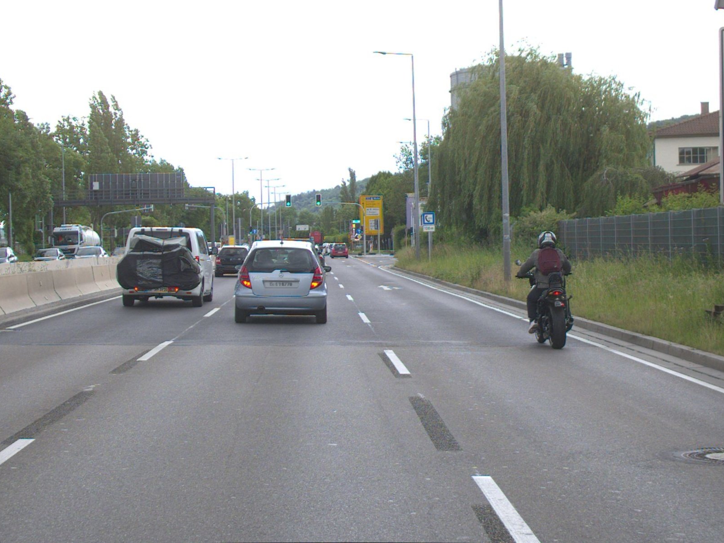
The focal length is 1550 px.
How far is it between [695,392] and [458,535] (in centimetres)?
851

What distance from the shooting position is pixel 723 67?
71.7 ft

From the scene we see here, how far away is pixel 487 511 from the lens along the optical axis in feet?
29.4

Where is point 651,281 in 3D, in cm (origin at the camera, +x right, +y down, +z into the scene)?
(665, 23, 3576)

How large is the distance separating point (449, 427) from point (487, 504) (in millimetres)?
3695

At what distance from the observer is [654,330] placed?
2423cm

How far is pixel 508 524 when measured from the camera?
8559 mm

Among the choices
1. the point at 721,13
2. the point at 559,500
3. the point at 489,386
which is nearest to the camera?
the point at 559,500

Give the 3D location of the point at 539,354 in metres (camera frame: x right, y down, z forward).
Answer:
(2.45, 1.15, 21.54)

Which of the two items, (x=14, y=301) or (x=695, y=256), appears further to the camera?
(x=695, y=256)

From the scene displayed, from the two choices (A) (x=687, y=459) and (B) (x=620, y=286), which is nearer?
(A) (x=687, y=459)

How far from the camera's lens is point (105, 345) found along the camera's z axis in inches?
891

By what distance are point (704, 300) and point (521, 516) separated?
18117mm

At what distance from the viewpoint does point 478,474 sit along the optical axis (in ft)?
34.0

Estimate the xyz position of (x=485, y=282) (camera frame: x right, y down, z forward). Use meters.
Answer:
(3.98, 0.35, 50.09)

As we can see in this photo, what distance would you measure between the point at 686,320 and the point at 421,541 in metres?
17.0

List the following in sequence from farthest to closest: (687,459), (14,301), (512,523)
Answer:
(14,301) > (687,459) > (512,523)

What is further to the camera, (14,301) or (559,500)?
(14,301)

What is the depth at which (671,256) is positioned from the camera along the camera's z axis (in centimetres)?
3606

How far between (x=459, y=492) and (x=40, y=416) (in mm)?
5276

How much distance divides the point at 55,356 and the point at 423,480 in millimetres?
11174

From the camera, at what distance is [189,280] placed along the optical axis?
3402 cm

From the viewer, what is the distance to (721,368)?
19.0 m
